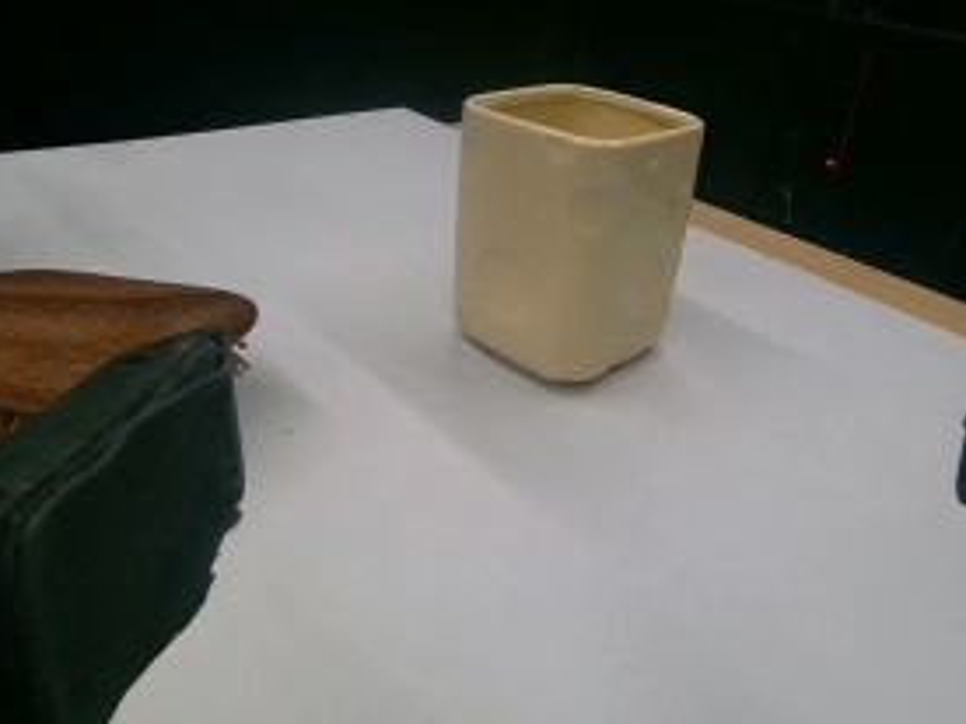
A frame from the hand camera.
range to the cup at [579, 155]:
0.272 m
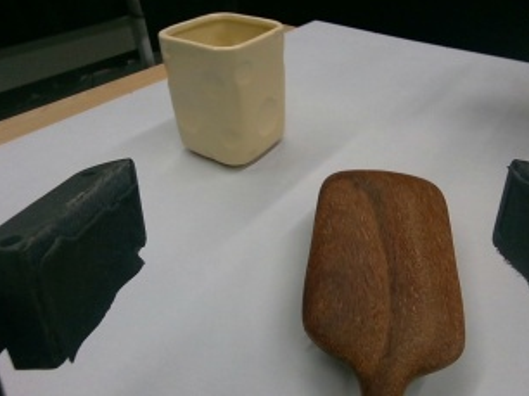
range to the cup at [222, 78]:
0.279 m
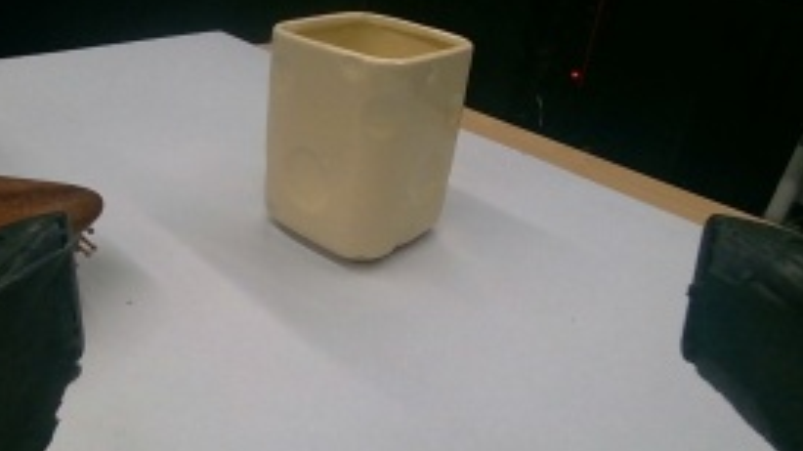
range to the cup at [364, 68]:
0.275 m
